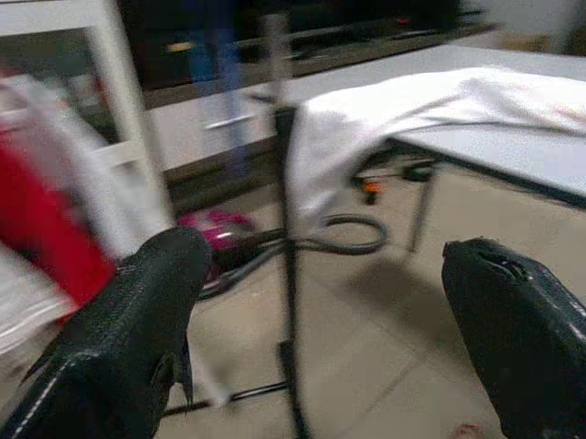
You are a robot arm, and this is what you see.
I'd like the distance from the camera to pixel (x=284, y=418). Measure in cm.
Approximately 94.8 cm.
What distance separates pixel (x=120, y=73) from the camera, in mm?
Looks like 1029 mm.
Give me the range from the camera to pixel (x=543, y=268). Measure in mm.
The depth is 75 mm.
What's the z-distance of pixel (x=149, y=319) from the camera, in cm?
That's 6.7 cm.
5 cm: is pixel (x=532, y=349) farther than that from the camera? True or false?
True
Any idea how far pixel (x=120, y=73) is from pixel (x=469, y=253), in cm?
It comes to 114.8 cm.
